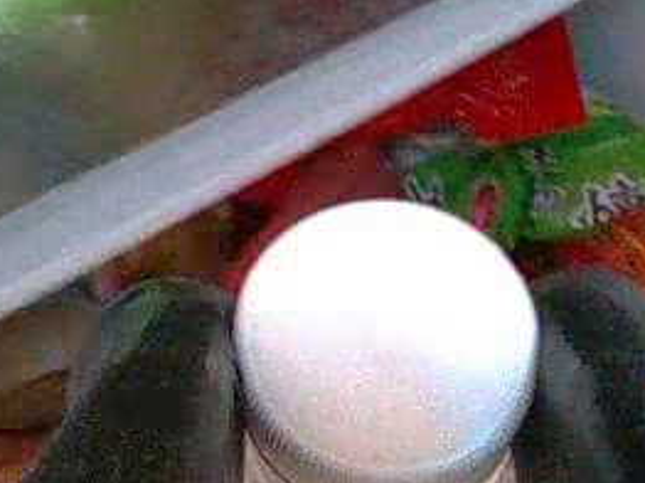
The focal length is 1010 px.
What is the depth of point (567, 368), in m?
0.084
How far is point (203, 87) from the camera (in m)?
0.345
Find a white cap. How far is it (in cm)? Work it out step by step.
Pixel: (387, 321)
Endpoints: (245, 289), (518, 425)
Size in pixels = sqrt((518 - 245)^2 + (425 - 289)^2) = 305 px
Actual size ≈ 2.8 cm
Depth = focal length * actual size / size in pixels = 1010 * 2.8 / 305 = 9.3 cm
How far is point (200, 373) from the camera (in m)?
0.084
